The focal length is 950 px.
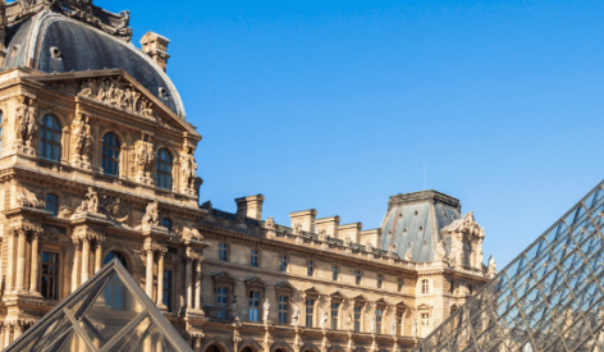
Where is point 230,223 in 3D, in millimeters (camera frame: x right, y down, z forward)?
(-4006, 2729, 54342)

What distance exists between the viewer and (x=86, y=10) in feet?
156

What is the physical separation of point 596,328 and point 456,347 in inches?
177

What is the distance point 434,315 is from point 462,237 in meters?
6.84

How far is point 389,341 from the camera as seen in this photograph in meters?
63.4

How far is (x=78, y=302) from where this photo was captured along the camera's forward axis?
1397 cm

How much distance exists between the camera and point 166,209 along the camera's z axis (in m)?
46.3

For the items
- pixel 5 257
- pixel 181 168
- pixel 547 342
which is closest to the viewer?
pixel 547 342

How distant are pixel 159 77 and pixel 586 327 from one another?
102ft

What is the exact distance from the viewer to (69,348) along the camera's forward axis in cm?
1301

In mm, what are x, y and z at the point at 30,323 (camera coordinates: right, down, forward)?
(-10829, 5920, 38502)

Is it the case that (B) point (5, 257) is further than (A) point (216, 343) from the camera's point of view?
No

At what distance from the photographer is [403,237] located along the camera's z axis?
7307 centimetres

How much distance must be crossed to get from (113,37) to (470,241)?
3355 cm

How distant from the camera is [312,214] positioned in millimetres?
63485

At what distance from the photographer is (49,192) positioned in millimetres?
41049

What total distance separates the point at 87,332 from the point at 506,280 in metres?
16.7

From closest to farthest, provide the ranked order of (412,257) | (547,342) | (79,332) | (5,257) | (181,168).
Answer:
(79,332)
(547,342)
(5,257)
(181,168)
(412,257)

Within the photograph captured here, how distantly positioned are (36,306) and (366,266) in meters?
28.7

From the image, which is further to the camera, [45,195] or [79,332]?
[45,195]

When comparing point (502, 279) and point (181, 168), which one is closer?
point (502, 279)

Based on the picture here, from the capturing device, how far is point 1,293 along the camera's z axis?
39.0 m

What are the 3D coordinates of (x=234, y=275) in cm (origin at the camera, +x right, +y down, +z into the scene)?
(-378, 569, 5388)
